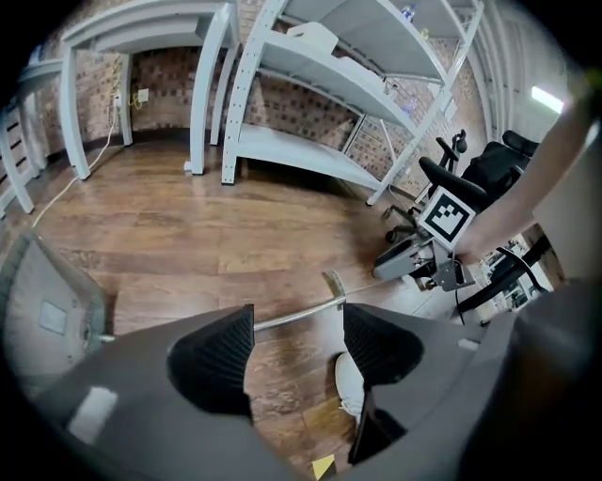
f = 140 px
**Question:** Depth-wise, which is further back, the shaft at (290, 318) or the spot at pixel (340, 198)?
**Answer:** The spot at pixel (340, 198).

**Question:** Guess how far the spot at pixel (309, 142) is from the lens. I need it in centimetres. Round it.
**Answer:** Around 98 centimetres.

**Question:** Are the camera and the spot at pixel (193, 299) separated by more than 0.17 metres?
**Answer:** Yes.

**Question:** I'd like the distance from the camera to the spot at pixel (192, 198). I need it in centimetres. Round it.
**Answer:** Around 44 centimetres.

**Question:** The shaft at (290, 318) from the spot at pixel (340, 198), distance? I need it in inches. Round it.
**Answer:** Around 30 inches.

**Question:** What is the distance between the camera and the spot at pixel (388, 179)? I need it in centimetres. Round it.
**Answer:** Around 85 centimetres.

